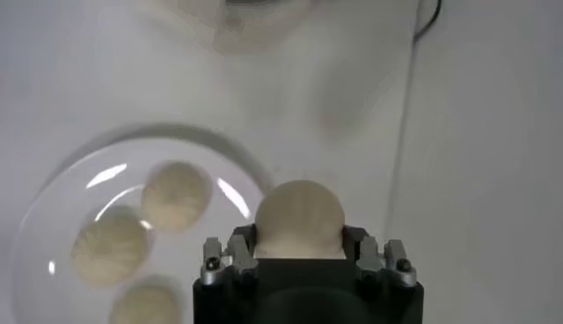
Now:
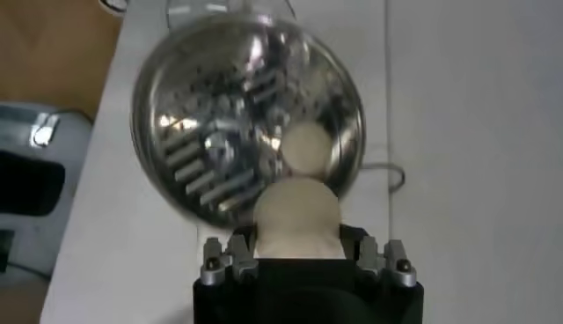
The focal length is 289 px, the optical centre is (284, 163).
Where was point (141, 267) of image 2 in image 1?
[84, 81]
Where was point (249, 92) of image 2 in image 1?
out of view
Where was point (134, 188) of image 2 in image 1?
out of view
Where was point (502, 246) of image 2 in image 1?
[517, 155]
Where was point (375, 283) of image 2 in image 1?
on the gripper
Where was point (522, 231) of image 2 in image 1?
[544, 144]
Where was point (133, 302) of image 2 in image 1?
[71, 118]
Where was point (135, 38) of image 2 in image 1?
out of view
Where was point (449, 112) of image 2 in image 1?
out of view
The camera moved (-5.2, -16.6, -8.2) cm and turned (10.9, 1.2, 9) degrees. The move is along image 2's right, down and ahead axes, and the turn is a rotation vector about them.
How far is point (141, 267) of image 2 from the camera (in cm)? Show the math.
Match in image 1: (84, 81)
Lens distortion: small
Corrected for the turn = (84, 81) rotated by (-10.9, -1.2, -9) degrees = (74, 169)
Disparity in y = 169 - 267 = -98 px
Pixels from centre = 169 - 163 = 6 px
Depth = (focal length * move down - pixels from centre * move ahead) / disparity = (289 * (-16.6) - 6 * (-8.2)) / (-98) = (-4797.4 - (-49.2)) / (-98) = -4748.2 / (-98) = 48.5 cm
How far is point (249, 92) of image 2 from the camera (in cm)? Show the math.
Match in image 1: out of view, so can't triangulate
Estimated depth ~ 44.2 cm
